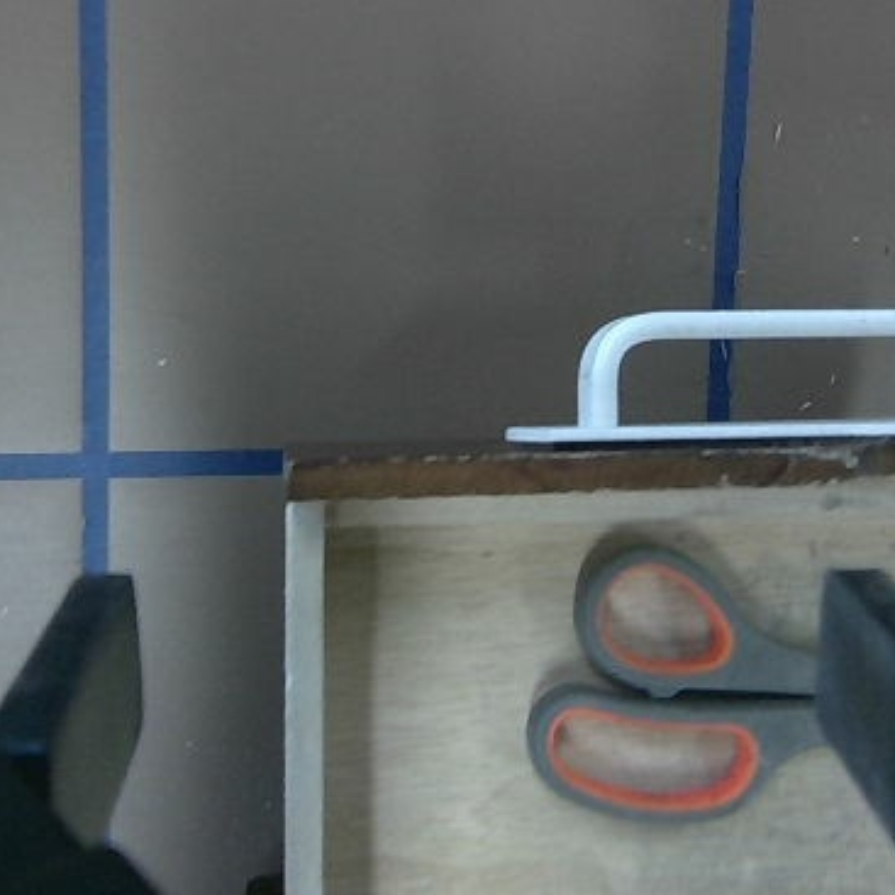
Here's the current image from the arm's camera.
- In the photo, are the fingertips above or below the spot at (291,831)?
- above
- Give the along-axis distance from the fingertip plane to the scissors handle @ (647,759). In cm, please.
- 15.8 centimetres
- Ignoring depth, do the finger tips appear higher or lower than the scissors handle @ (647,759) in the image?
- higher
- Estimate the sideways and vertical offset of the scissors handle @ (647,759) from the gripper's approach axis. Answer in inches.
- right by 2.3 inches / down by 5.2 inches
